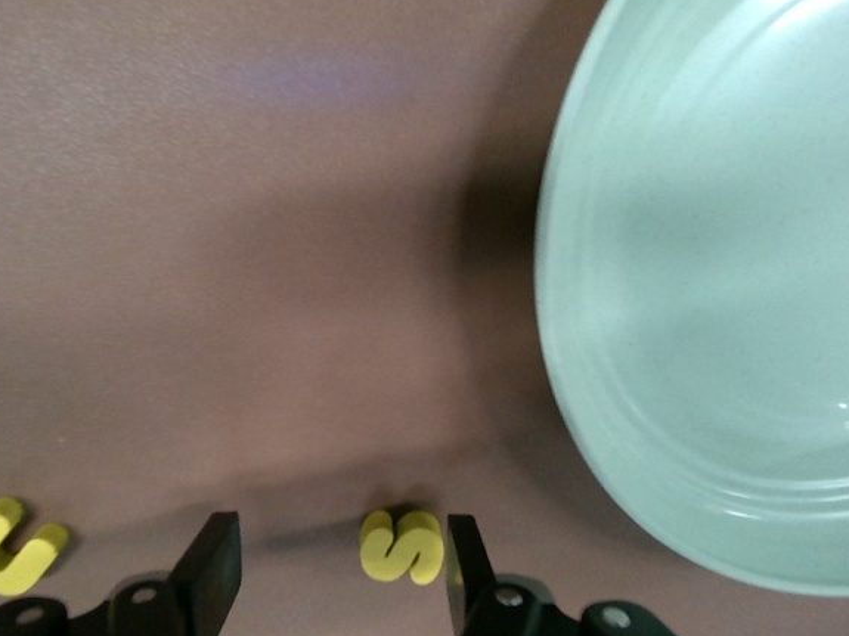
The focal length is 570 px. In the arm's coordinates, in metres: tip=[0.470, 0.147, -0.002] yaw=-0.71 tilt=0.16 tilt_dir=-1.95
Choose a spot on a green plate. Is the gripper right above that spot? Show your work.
Green plate: at (706, 275)
Spot straight below the gripper: (347, 530)
Gap right in the picture ≈ 0.096 m
Gap up in the picture ≈ 0.076 m
Picture right, in the arm's axes = (cos(yaw), sin(yaw)) = (cos(-0.71), sin(-0.71)) = (0.758, -0.652)
Picture up, in the arm's axes = (-sin(yaw), cos(yaw)) = (0.652, 0.758)
Move = gap right × picture right + gap up × picture up = 0.096 × (0.758, -0.652) + 0.076 × (0.652, 0.758) = (0.122, -0.005) m
Goal = tip + move = (0.470, 0.147) + (0.122, -0.005) = (0.592, 0.142) m
Distance to move = √(0.122² + (-0.005)²) = 0.122 m
Lined up (within 0.02 m)? 0.122 ≥ 0.02, so no
